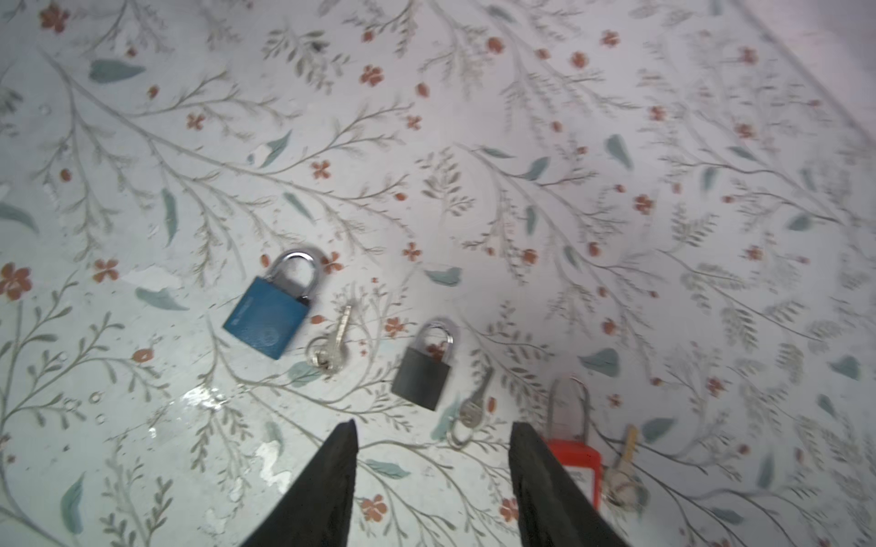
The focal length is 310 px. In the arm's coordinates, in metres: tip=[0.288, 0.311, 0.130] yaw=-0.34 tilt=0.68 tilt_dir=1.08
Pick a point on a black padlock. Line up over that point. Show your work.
Black padlock: pixel (421, 379)
Going straight down, the gripper lands at: (413, 384)
Error right in the picture ~ 0.005 m
Error up in the picture ~ 0.003 m
Picture right, in the arm's axes = (cos(yaw), sin(yaw)) = (cos(-0.34), sin(-0.34)) = (0.943, -0.333)
Picture up, in the arm's axes = (-sin(yaw), cos(yaw)) = (0.333, 0.943)
Move = error right * picture right + error up * picture up = 0.005 * (0.943, -0.333) + 0.003 * (0.333, 0.943) = (0.006, 0.001) m
Target = tip + move = (0.288, 0.311) + (0.006, 0.001) = (0.294, 0.312) m
Length of the move = sqrt(0.006**2 + 0.001**2) = 0.006 m
Lined up before moving (within 0.02 m)? 0.006 < 0.02, so yes
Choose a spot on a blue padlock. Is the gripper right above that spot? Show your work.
Blue padlock: pixel (269, 314)
Going straight down, the gripper lands at: (413, 384)
Error right in the picture ~ -0.087 m
Error up in the picture ~ 0.041 m
Picture right, in the arm's axes = (cos(yaw), sin(yaw)) = (cos(-0.34), sin(-0.34)) = (0.943, -0.333)
Picture up, in the arm's axes = (-sin(yaw), cos(yaw)) = (0.333, 0.943)
Move = error right * picture right + error up * picture up = -0.087 * (0.943, -0.333) + 0.041 * (0.333, 0.943) = (-0.068, 0.068) m
Target = tip + move = (0.288, 0.311) + (-0.068, 0.068) = (0.220, 0.379) m
Length of the move = sqrt((-0.068)**2 + 0.068**2) = 0.096 m
Lined up (within 0.02 m)? 0.096 >= 0.02, so no
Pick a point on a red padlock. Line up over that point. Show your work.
Red padlock: pixel (579, 456)
Going straight down, the gripper lands at: (413, 384)
Error right in the picture ~ 0.104 m
Error up in the picture ~ -0.043 m
Picture right, in the arm's axes = (cos(yaw), sin(yaw)) = (cos(-0.34), sin(-0.34)) = (0.943, -0.333)
Picture up, in the arm's axes = (-sin(yaw), cos(yaw)) = (0.333, 0.943)
Move = error right * picture right + error up * picture up = 0.104 * (0.943, -0.333) + (-0.043) * (0.333, 0.943) = (0.084, -0.075) m
Target = tip + move = (0.288, 0.311) + (0.084, -0.075) = (0.372, 0.236) m
Length of the move = sqrt(0.084**2 + (-0.075)**2) = 0.113 m
Lined up before moving (within 0.02 m)? 0.113 >= 0.02, so no
